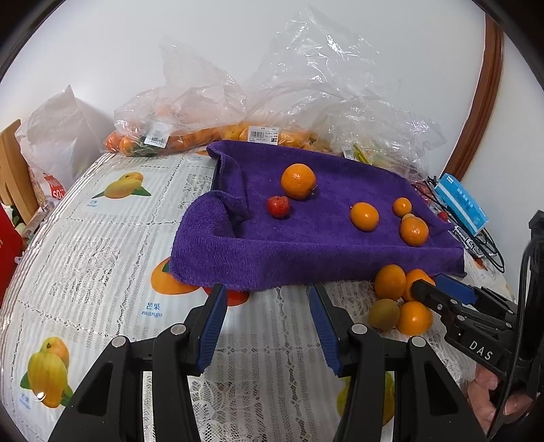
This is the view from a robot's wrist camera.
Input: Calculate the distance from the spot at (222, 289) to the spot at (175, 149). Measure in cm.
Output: 28.0 centimeters
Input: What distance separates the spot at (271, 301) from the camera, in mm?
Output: 156 millimeters
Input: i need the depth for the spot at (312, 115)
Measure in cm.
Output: 31.4 centimeters
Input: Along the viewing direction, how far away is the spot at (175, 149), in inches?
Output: 11.6 inches
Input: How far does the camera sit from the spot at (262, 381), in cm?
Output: 11.0 centimeters
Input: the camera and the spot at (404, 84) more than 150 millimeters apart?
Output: yes
